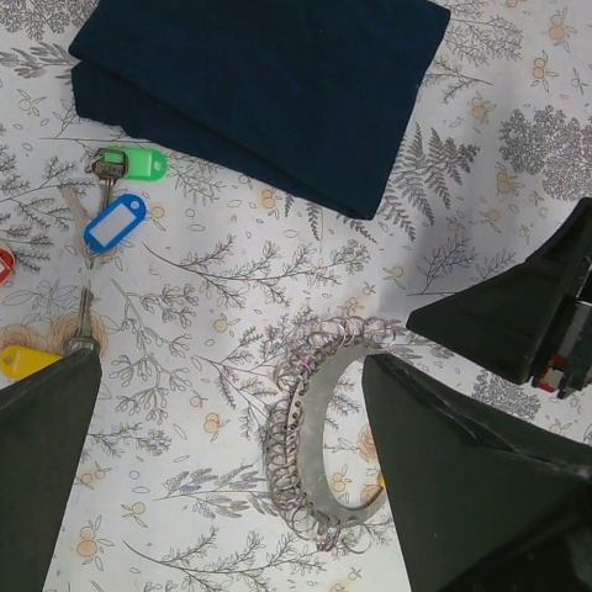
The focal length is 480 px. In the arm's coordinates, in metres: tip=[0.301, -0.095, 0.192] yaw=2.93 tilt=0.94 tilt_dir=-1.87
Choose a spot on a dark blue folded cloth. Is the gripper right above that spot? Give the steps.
Dark blue folded cloth: at (263, 85)
Where the gripper would land: (200, 346)
Gap right in the image ≈ 0.039 m
Gap up in the image ≈ 0.173 m
Image right, in the arm's axes = (cos(yaw), sin(yaw)) = (cos(2.93), sin(2.93)) = (-0.978, 0.210)
Image up, in the arm's axes = (-sin(yaw), cos(yaw)) = (-0.210, -0.978)
Move = gap right · image right + gap up · image up = 0.039 · (-0.978, 0.210) + 0.173 · (-0.210, -0.978) = (-0.074, -0.161) m
Target = tip + move = (0.301, -0.095) + (-0.074, -0.161) = (0.227, -0.256) m
Length of the move = √((-0.074)² + (-0.161)²) = 0.177 m
Lined up (within 0.02 m)? 0.177 ≥ 0.02, so no
